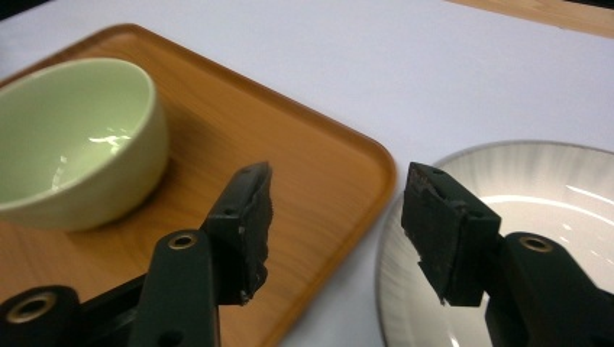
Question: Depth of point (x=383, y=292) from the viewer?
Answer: 14 cm.

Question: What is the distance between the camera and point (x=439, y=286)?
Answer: It's roughly 8 cm from the lens.

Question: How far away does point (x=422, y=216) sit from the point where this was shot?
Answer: I'd estimate 9 cm.

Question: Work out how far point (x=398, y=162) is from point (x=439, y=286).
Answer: Just about 15 cm.

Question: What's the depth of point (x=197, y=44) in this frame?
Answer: Roughly 34 cm from the viewpoint.

